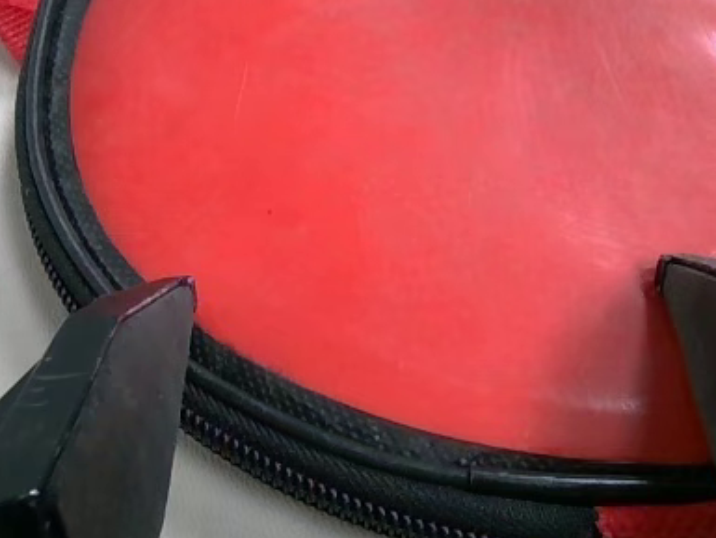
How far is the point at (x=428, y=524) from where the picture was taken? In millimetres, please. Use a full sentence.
The z-distance from the camera to the point at (x=428, y=524) is 89mm.
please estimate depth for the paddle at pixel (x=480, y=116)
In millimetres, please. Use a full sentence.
In this image, the depth of the paddle at pixel (x=480, y=116) is roughly 120mm.
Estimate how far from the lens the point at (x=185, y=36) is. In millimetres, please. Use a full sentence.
The camera sees the point at (x=185, y=36) at a depth of 127mm.
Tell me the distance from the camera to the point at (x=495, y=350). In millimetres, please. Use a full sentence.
The range from the camera to the point at (x=495, y=350) is 100mm.
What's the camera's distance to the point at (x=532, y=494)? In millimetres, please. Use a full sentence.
The distance between the lens and the point at (x=532, y=494) is 88mm.
